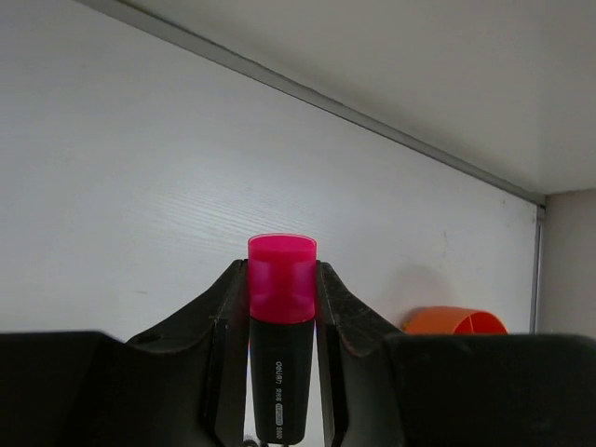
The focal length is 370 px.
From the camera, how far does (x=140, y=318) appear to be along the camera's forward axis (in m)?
0.370

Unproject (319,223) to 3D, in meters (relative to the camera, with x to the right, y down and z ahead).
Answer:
(0.025, -0.006, 0.480)

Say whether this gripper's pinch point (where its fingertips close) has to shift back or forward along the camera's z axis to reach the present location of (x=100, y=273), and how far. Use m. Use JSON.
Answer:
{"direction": "forward", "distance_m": 0.205}

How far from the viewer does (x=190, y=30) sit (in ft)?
1.360

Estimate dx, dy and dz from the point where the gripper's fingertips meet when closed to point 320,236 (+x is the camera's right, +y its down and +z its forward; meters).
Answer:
(0.032, -0.007, 0.330)

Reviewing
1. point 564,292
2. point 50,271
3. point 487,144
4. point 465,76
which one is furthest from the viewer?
point 564,292

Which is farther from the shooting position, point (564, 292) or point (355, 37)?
point (564, 292)

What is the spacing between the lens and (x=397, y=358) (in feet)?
0.112

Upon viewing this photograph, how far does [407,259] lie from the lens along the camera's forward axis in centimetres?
55.2

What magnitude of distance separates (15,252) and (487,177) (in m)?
0.697

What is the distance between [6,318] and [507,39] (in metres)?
0.532

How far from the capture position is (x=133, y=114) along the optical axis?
37.8 cm

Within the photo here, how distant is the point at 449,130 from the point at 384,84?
0.506 feet

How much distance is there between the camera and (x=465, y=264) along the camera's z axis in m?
0.616

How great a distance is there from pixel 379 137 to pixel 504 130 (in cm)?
17.9

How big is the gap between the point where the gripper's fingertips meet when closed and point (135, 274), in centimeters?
27.5

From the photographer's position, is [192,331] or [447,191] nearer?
[192,331]

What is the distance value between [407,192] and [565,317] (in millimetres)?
456

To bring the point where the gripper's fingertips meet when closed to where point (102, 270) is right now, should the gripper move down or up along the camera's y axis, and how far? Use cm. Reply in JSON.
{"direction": "down", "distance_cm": 2.5}

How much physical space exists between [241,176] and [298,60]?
0.520 ft

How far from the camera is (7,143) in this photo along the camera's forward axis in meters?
0.325

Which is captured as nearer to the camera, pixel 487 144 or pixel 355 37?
pixel 355 37

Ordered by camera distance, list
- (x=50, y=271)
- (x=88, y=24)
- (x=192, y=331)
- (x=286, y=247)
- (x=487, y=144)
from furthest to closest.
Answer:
(x=487, y=144) > (x=88, y=24) > (x=50, y=271) > (x=286, y=247) > (x=192, y=331)

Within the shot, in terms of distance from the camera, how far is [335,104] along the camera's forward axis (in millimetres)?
509

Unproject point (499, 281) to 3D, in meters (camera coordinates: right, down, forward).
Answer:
(0.363, 0.096, 0.659)

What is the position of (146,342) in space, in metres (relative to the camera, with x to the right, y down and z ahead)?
(-0.029, 0.021, 0.068)

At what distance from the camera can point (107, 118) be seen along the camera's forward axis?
14.41 inches
